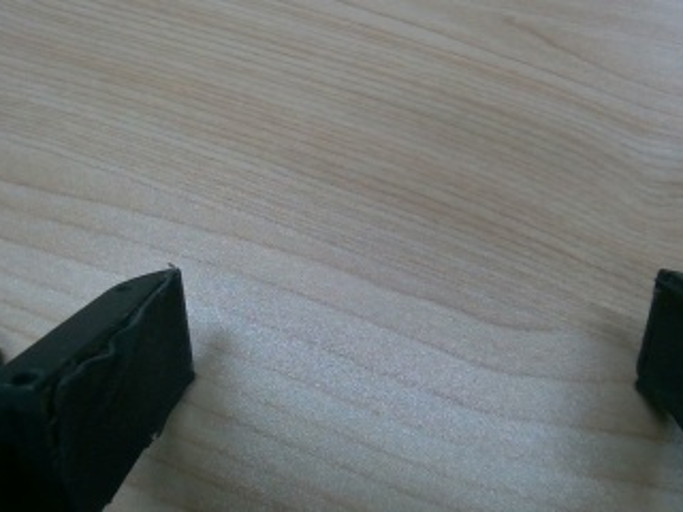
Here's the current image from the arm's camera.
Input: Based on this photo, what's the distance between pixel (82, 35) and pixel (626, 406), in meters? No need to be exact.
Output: 0.18 meters
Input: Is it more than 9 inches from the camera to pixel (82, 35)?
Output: No
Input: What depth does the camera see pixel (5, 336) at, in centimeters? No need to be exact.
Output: 10 centimeters
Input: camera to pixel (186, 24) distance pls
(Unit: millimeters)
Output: 149 millimeters
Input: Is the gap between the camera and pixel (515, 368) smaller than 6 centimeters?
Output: No
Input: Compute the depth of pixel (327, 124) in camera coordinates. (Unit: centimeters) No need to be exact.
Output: 13 centimeters
